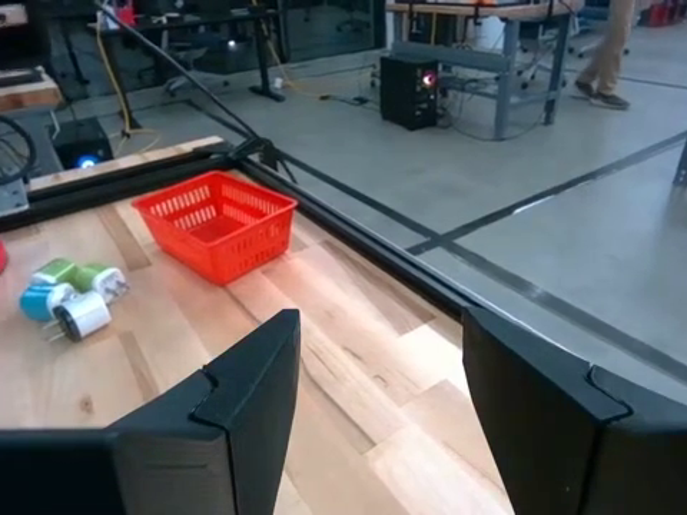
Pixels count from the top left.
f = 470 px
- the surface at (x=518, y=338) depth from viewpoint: 8.6 cm
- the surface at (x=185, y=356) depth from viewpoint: 37.8 cm
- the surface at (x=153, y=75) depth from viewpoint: 430.1 cm
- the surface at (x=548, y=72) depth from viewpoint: 360.8 cm
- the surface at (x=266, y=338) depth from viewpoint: 8.8 cm
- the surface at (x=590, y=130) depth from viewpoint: 327.1 cm
